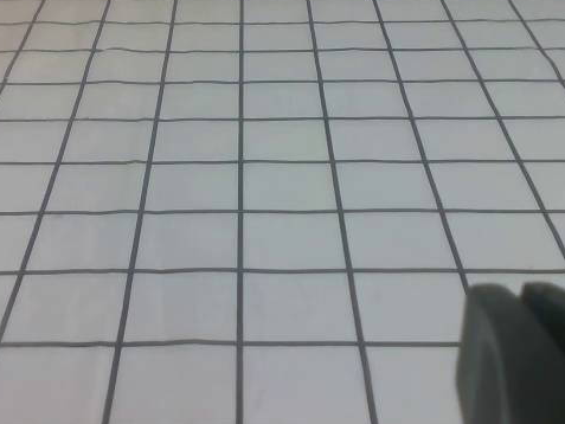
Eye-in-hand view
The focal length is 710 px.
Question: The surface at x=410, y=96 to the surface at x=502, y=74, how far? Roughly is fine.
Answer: 64 mm.

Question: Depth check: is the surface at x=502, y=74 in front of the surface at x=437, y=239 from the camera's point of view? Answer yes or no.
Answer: No.

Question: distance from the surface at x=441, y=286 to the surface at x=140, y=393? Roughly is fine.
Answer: 133 mm.

